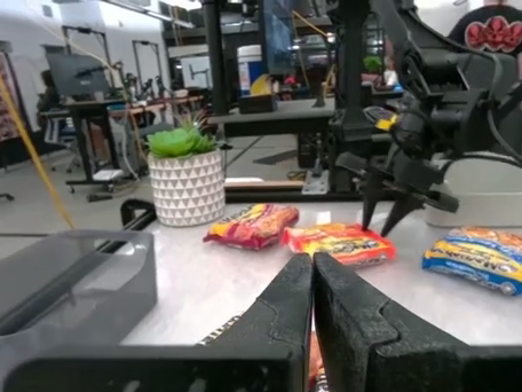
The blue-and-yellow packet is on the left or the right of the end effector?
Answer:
right
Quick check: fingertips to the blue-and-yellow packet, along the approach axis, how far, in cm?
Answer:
around 28.5 cm
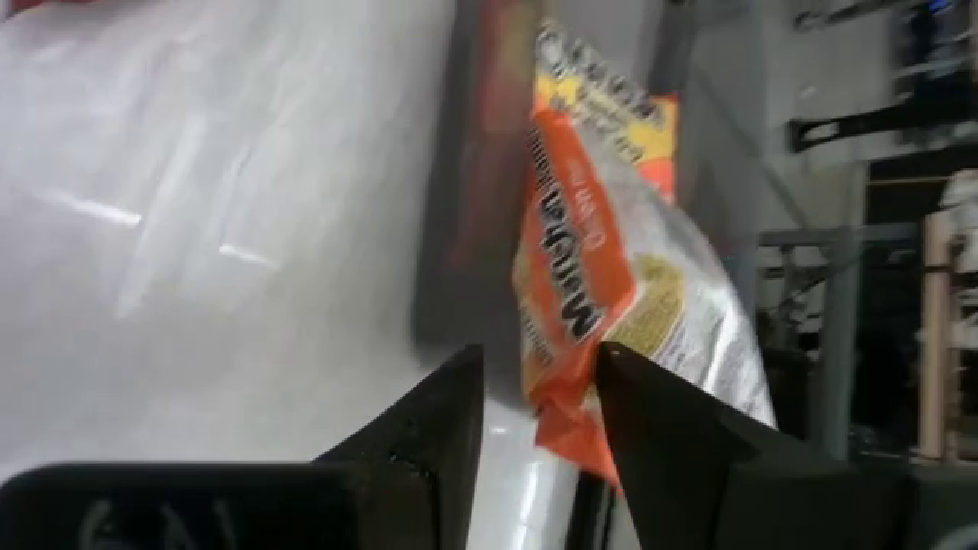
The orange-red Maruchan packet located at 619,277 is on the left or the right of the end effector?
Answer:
right
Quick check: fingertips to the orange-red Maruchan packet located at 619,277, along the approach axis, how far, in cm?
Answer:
around 1.8 cm
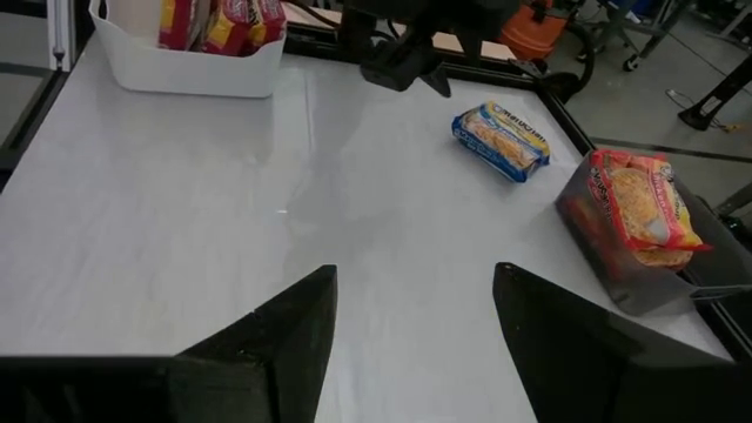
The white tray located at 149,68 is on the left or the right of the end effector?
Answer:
left
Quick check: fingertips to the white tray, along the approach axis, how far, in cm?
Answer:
around 34.5 cm
